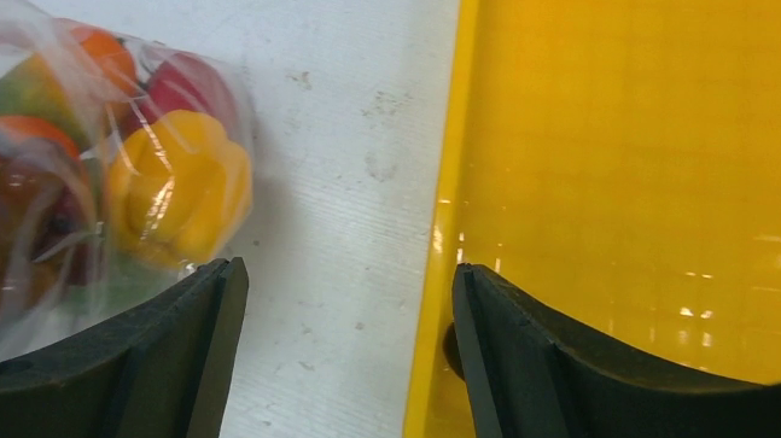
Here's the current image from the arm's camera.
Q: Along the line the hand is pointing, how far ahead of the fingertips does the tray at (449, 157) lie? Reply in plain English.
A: 14.0 cm or so.
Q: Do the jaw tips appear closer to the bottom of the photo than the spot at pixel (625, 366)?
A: No.
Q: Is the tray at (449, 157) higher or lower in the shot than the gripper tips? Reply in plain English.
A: The tray at (449, 157) is higher in the shot.
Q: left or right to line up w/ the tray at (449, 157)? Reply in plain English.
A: Right for the tray at (449, 157).
